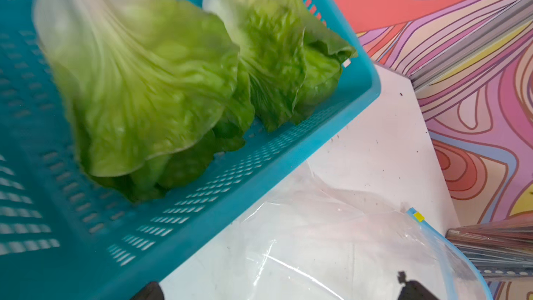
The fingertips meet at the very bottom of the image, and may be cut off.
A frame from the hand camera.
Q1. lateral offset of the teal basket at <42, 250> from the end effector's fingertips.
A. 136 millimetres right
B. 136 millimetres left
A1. B

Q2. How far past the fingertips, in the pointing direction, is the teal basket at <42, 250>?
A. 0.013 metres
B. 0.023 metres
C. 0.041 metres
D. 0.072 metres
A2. C

